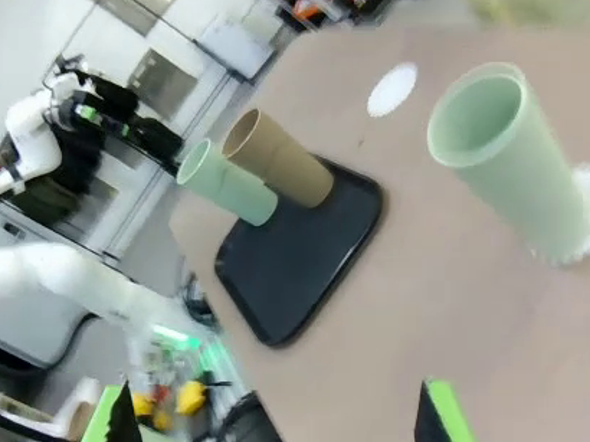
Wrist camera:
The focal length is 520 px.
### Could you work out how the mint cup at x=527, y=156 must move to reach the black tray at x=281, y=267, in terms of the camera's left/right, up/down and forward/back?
154 millimeters left, 89 millimeters down and 444 millimeters forward

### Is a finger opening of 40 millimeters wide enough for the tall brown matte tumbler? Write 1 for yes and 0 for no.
0

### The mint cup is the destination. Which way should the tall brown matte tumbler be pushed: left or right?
right

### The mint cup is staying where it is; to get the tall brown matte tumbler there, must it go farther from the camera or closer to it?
closer

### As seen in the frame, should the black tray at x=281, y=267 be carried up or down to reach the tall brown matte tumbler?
up

